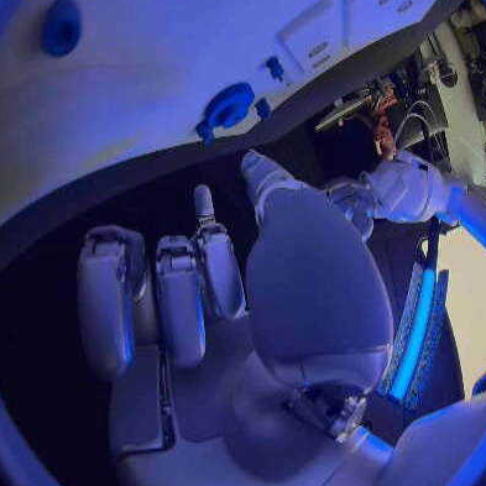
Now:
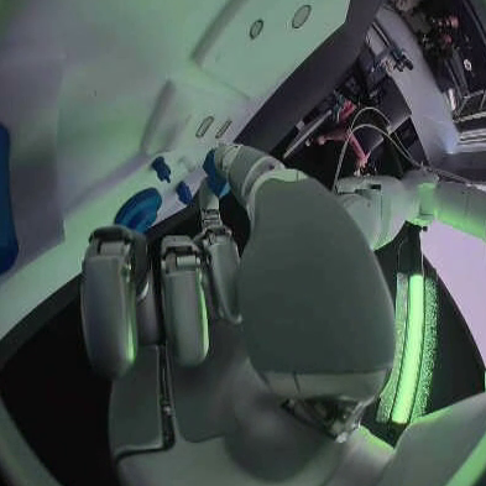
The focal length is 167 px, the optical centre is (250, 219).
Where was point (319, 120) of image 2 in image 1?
[357, 102]
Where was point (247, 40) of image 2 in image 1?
[376, 4]
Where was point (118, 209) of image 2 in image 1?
[220, 89]
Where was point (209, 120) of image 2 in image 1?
[321, 47]
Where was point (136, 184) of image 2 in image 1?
[247, 71]
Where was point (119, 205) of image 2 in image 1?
[223, 85]
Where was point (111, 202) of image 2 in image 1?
[225, 74]
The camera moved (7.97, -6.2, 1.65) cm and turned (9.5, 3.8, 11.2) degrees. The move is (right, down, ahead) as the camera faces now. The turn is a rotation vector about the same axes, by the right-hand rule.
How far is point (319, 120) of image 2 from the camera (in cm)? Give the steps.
In image 1: (357, 102)
Lens distortion: too large to triangulate
Estimated depth ≈ 128.8 cm
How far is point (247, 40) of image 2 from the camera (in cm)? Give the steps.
In image 1: (376, 4)
Lens distortion: too large to triangulate
Estimated depth ≈ 9.3 cm
